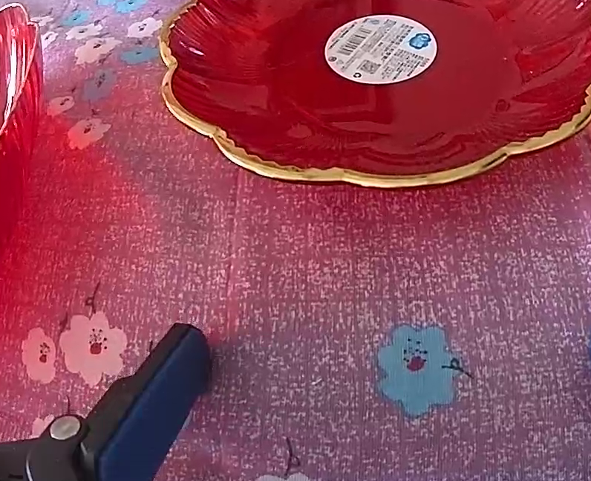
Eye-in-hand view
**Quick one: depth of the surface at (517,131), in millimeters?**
114 millimeters.

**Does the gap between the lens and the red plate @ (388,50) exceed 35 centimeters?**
No.

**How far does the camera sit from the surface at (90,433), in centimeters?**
7.6 centimeters.

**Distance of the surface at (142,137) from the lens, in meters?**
0.168 meters.

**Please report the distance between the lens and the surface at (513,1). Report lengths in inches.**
5.9 inches.

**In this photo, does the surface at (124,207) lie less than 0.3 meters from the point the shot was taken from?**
Yes.

